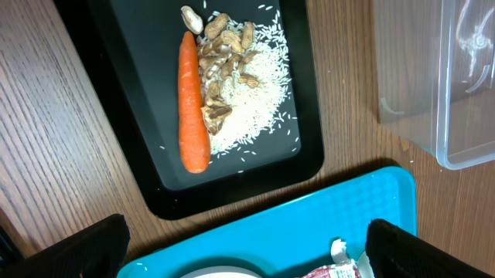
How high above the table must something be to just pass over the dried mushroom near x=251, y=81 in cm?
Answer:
2.2 cm.
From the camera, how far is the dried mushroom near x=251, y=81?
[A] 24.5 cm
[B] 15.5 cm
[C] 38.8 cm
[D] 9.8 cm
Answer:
A
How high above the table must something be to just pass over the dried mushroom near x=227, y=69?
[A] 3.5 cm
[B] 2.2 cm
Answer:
B
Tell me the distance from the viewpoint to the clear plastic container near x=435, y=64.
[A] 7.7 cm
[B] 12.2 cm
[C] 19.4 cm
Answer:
C
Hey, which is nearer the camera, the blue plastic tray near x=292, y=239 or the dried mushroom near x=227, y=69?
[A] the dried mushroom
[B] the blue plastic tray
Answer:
A
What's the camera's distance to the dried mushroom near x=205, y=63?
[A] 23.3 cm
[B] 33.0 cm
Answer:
A
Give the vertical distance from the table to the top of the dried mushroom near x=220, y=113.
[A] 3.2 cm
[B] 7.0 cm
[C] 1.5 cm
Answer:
A
